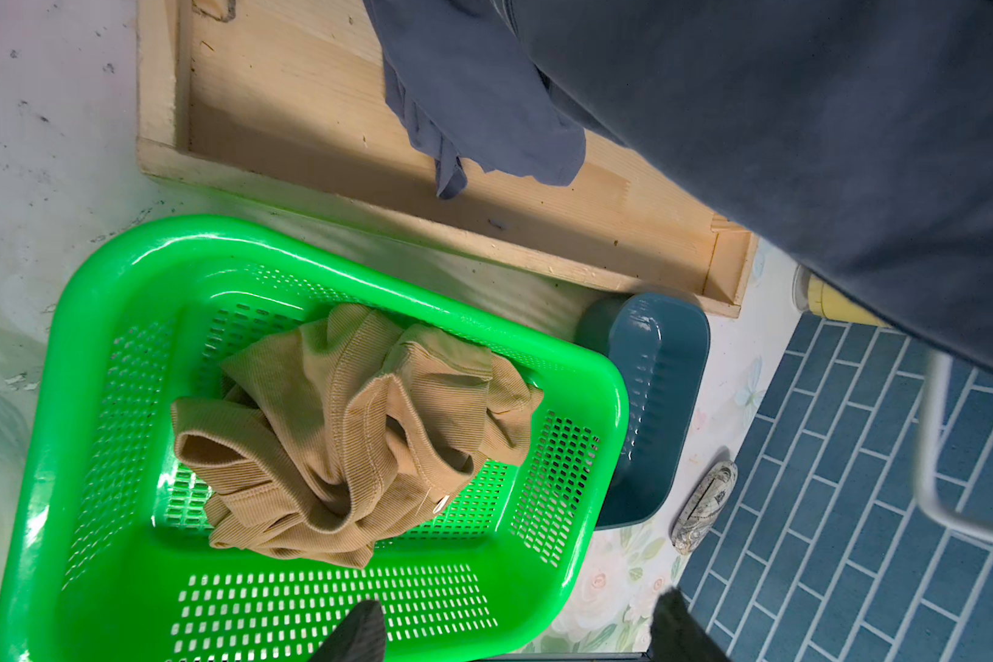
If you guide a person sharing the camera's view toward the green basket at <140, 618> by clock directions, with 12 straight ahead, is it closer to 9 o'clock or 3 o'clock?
9 o'clock
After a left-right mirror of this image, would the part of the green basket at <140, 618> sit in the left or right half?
right
